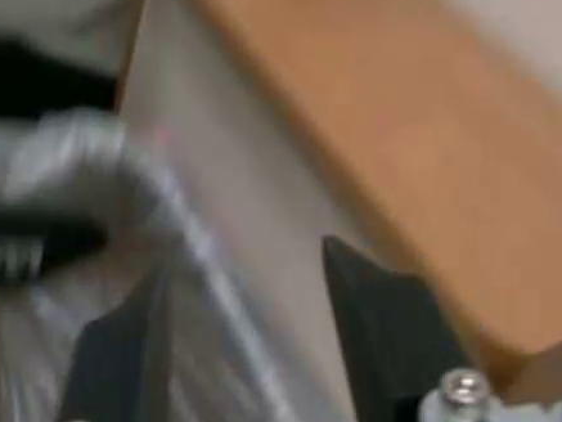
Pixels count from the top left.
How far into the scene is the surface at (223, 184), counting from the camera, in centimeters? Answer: 46.8
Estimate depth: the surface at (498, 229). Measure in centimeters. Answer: 38.1
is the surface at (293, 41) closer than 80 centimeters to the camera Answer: yes
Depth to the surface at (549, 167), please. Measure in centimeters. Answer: 48.1
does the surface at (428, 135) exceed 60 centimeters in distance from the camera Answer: no
